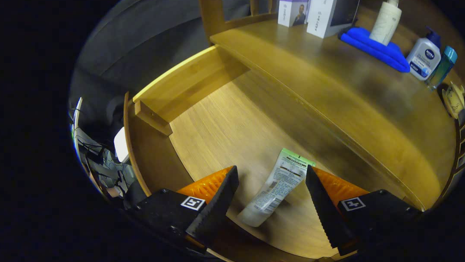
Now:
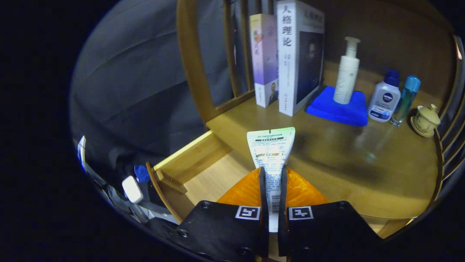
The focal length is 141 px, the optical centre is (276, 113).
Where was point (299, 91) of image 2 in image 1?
[334, 17]
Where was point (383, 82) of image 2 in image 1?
[426, 38]
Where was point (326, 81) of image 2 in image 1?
[359, 23]
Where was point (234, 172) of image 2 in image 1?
[236, 105]
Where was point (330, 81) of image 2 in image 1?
[364, 24]
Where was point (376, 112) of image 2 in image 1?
[416, 65]
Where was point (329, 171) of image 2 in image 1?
[375, 108]
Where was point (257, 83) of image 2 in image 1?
[283, 1]
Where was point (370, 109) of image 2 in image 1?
[410, 60]
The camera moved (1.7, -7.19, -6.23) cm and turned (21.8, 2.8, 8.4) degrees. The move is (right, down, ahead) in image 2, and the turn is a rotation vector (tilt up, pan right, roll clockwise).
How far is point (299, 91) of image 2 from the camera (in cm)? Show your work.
In image 1: (334, 17)
Lens distortion: too large to triangulate
Depth: about 28.2 cm
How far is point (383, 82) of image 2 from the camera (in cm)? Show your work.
In image 1: (426, 38)
Lens distortion: too large to triangulate
Depth: about 22.7 cm
